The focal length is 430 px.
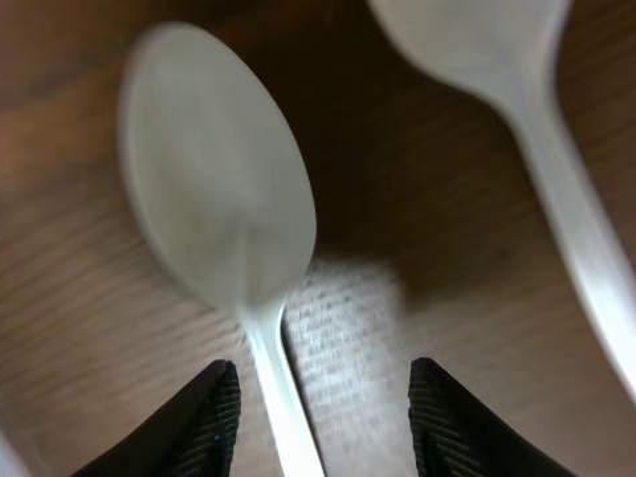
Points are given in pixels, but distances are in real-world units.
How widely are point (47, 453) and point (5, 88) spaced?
106 millimetres

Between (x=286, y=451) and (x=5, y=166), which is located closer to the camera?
(x=5, y=166)

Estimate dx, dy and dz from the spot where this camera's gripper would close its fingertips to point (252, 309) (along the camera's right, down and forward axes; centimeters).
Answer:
(-1.7, -1.6, 1.8)

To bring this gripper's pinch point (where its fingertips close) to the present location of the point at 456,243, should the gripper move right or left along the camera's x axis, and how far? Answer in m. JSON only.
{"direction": "right", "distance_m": 0.035}

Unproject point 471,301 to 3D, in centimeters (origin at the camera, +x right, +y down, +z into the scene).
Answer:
(4.0, 1.6, 11.1)

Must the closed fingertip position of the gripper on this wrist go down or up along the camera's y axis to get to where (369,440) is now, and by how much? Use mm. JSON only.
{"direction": "down", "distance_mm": 25}

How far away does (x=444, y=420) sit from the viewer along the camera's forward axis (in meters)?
0.075

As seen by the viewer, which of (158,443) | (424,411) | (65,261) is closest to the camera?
(158,443)

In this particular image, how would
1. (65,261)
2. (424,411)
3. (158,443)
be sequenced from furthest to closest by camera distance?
(65,261) → (424,411) → (158,443)

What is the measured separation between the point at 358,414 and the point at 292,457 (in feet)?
0.083

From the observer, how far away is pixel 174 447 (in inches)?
2.38

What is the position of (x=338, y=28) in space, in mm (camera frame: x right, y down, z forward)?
(4, -45, 91)

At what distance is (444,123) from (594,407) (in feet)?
0.303

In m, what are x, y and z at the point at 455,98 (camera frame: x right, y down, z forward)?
(0.031, -0.031, 0.095)

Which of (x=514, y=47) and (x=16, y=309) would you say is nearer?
(x=514, y=47)

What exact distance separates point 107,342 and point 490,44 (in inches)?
4.74

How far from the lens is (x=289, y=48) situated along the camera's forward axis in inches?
3.64

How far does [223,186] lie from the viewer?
10.1cm

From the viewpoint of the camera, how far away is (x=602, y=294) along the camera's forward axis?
4.33 inches

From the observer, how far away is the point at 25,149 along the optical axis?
10.0 cm

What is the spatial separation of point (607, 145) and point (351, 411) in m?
0.094

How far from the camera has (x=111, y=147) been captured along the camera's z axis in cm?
10.0

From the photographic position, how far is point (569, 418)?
12.3 centimetres

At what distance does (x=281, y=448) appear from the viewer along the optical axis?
0.418 feet

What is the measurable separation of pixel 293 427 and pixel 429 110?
9.4 centimetres

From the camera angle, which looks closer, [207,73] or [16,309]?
[207,73]

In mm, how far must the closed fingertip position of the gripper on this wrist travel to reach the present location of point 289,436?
40
